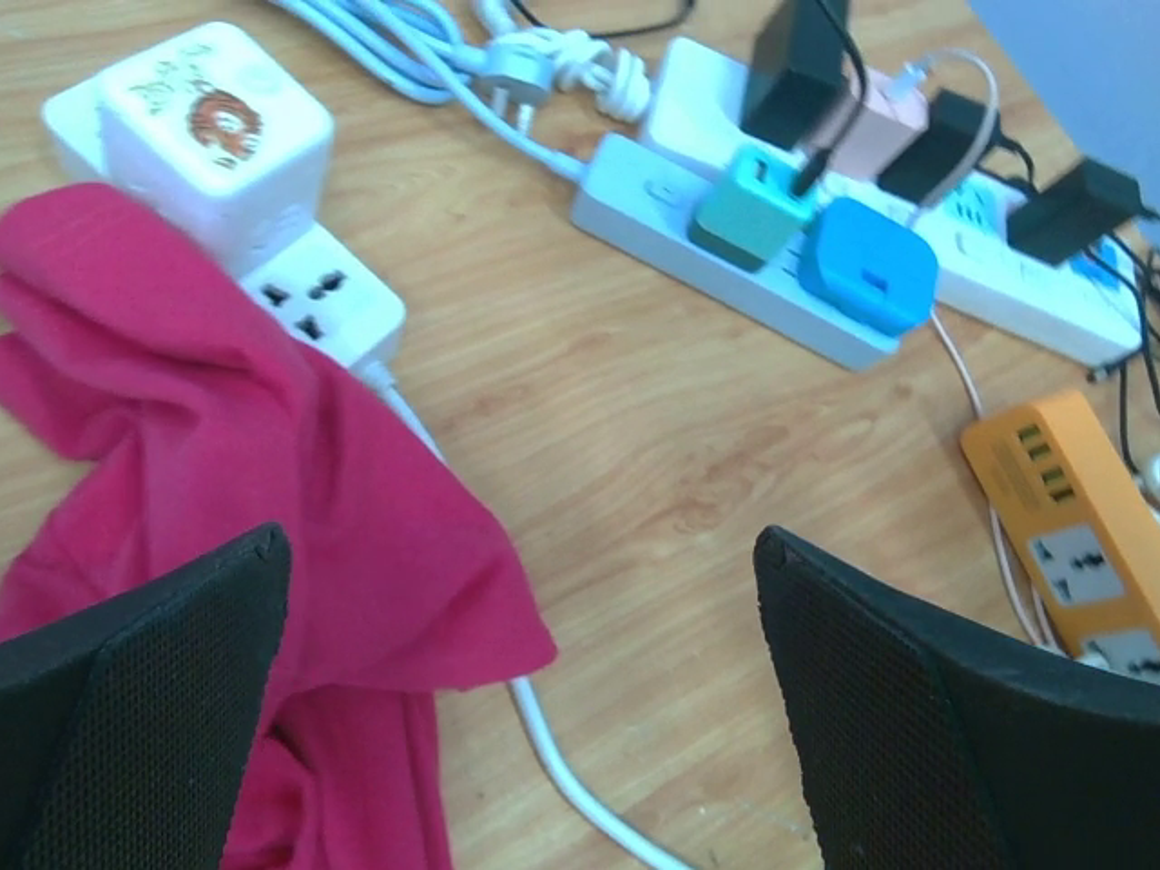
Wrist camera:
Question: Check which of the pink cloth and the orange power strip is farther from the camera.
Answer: the orange power strip

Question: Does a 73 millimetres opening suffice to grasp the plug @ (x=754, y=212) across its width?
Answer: yes

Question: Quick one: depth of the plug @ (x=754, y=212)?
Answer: ~339 millimetres

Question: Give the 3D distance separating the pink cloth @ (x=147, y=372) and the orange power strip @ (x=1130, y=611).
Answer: ~405 millimetres

